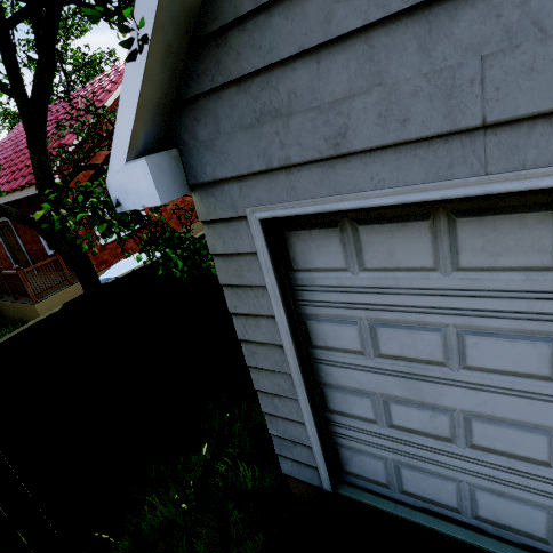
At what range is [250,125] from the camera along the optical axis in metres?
2.04

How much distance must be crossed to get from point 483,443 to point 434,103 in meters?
2.03

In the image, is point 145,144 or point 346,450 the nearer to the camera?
point 145,144

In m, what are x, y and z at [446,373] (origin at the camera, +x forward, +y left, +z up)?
(2.27, -1.01, -0.58)

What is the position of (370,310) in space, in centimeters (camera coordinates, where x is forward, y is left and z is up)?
(233, -58, -21)

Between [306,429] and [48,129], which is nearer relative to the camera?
[306,429]

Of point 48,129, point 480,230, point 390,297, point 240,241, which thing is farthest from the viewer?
point 48,129

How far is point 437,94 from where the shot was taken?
1544 mm

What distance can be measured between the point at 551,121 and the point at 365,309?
1.30 meters

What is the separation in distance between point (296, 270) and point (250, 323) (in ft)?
1.95

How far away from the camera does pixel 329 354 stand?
268cm

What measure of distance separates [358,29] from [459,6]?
15.3 inches

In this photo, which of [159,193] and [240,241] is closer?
[159,193]

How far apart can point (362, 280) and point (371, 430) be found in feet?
4.17

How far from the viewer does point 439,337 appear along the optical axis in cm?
218

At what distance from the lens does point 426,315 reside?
216 cm

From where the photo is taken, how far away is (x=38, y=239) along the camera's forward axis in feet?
39.8

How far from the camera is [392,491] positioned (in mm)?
3005

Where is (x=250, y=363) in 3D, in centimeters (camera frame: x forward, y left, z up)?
(298, 22, -71)

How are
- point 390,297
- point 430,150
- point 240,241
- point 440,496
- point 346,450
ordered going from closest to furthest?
point 430,150 → point 390,297 → point 240,241 → point 440,496 → point 346,450

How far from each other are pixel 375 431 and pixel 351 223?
5.37ft

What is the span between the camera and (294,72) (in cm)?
181

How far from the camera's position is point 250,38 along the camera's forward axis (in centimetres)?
183
